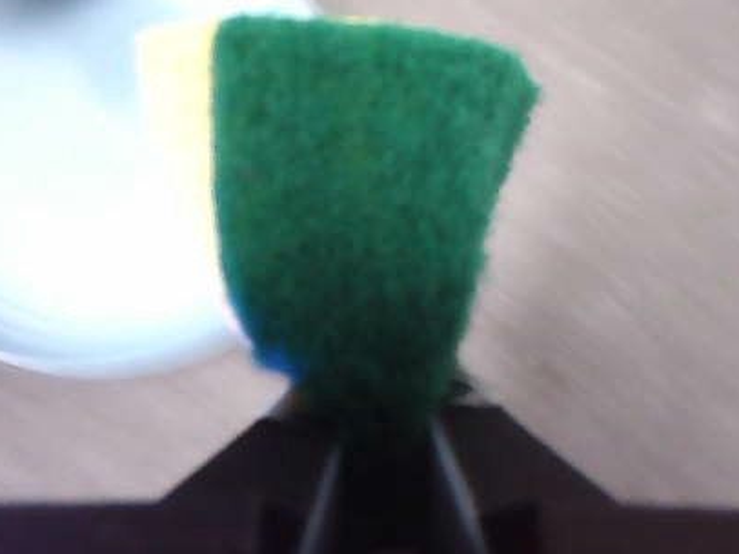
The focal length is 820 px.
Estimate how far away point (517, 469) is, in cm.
8.6
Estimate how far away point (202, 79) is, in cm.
10.1
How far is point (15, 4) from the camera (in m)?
0.39
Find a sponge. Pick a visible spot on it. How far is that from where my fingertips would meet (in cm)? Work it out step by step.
Where the fingertips would meet: pixel (381, 345), depth ≈ 13.4 cm
Sponge: pixel (364, 135), depth ≈ 9.7 cm
Ahead = object depth - fingertip depth = 9.7 - 13.4 = -3.7 cm
Right of the fingertips ≈ -0.2 cm
Down from the fingertips ≈ -3.2 cm
Straight-line distance = sqrt(ahead^2 + right^2 + down^2) = sqrt((-3.7)^2 + (-0.2)^2 + (-3.2)^2) = 4.9 cm
